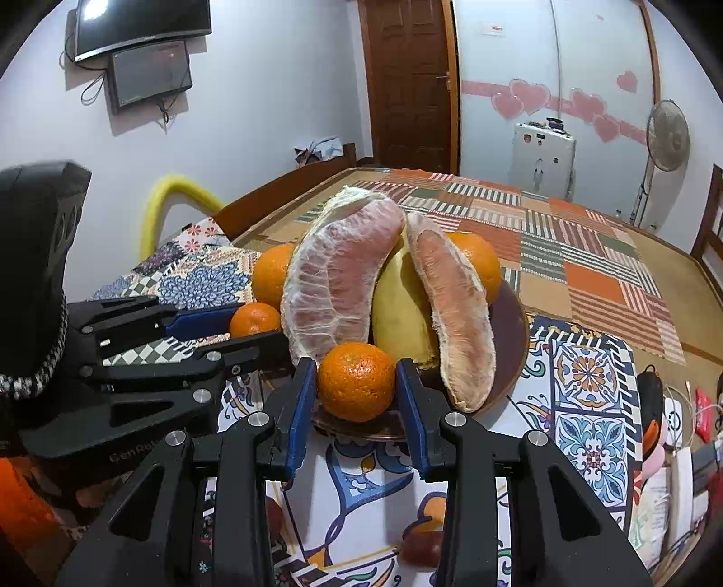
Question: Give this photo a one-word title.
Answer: Fruit

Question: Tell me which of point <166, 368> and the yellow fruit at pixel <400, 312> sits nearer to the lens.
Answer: point <166, 368>

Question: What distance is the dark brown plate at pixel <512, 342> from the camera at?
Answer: 158 mm

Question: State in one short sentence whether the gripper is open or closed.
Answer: The gripper is open, with its two fingers apart.

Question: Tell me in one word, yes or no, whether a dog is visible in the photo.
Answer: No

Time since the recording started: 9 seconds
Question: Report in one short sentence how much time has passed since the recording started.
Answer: 9 seconds have passed since the recording started.

